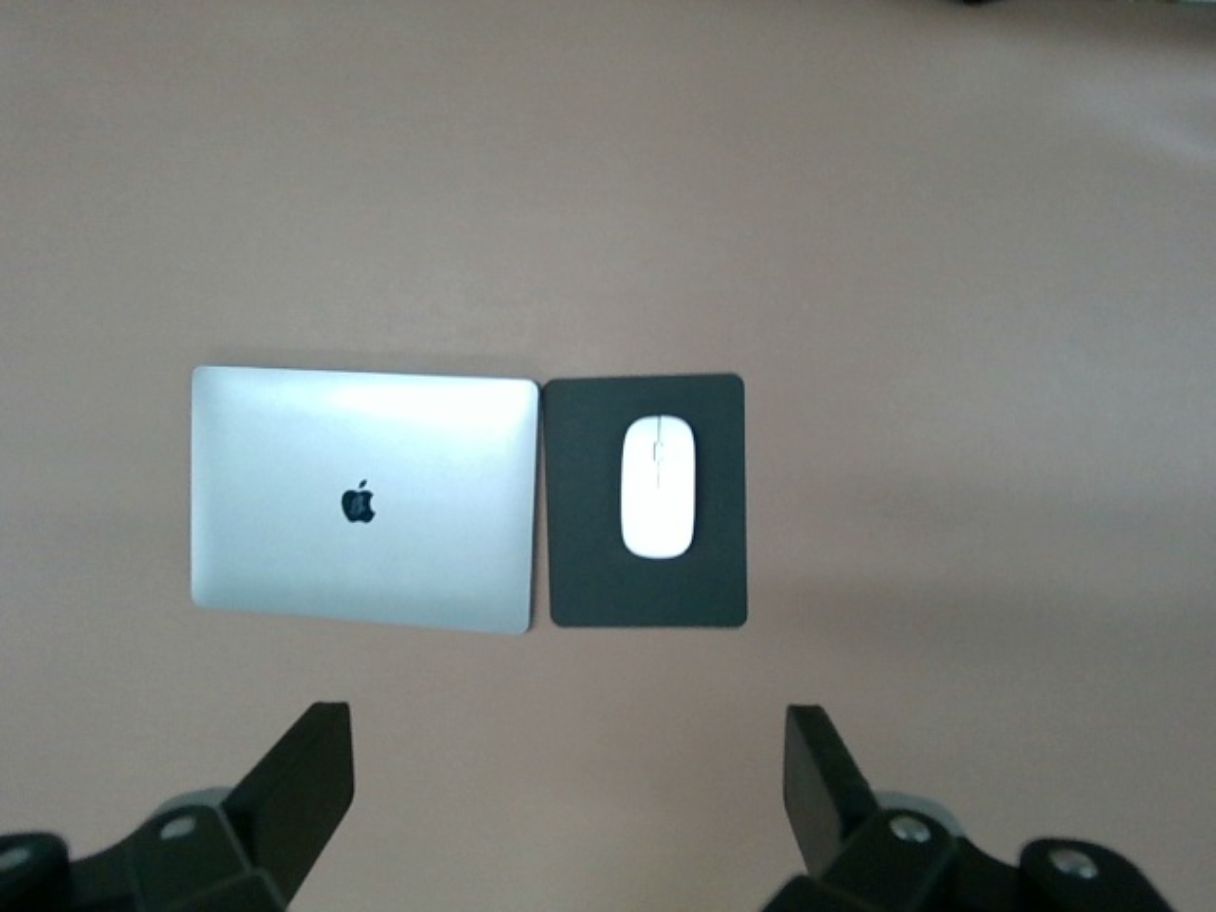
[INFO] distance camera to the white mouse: 58.8cm.
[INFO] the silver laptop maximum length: 30.2cm.
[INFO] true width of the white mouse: 5.8cm.
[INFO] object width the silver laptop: 20.9cm.
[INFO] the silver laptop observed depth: 62.2cm.
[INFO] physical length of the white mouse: 11.5cm.
